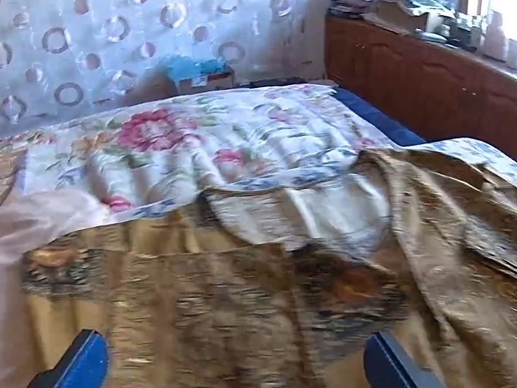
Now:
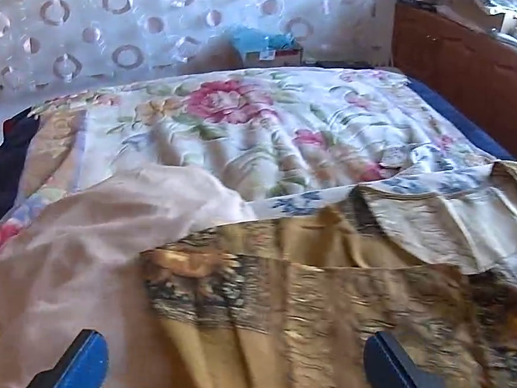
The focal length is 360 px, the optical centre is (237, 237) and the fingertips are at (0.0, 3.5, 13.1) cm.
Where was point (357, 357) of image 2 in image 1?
[173, 320]
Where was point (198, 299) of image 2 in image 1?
[53, 281]
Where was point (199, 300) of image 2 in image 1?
[53, 281]
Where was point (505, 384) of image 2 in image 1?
[324, 344]
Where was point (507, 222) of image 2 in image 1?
[360, 202]
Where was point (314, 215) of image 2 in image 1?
[164, 216]
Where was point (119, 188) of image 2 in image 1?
[15, 210]
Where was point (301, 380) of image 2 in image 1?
[119, 335]
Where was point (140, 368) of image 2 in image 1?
[12, 330]
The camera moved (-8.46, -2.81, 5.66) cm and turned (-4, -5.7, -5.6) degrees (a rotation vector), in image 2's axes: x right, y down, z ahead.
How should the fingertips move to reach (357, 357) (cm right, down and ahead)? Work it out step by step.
Same point in image 1: (173, 320)
Lens distortion: too large to triangulate
Depth ≈ 16.7 cm
Right of the camera ≈ 6.1 cm
Down from the camera ≈ 6.0 cm
From the fingertips = (right, down, depth) − fingertips = (6.1, 6.0, 16.7) − (0.0, 3.5, 13.1) = (6.1, 2.5, 3.6) cm
Would the fingertips close on that exact spot? no
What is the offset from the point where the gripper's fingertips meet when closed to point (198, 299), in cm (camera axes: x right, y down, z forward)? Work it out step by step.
Same point in image 1: (53, 281)
Lens distortion: too large to triangulate
Depth ≈ 17.5 cm
Right of the camera = (x − centre x) × depth ÷ focal length = (198 − 237) × 17.5 ÷ 360 = -1.9 cm
Down from the camera = (y − centre y) × depth ÷ focal length = (299 − 237) × 17.5 ÷ 360 = 3.0 cm
From the fingertips = (right, down, depth) − fingertips = (-1.9, 3.0, 17.5) − (0.0, 3.5, 13.1) = (-1.9, -0.5, 4.4) cm
Would the fingertips close on that exact spot? no
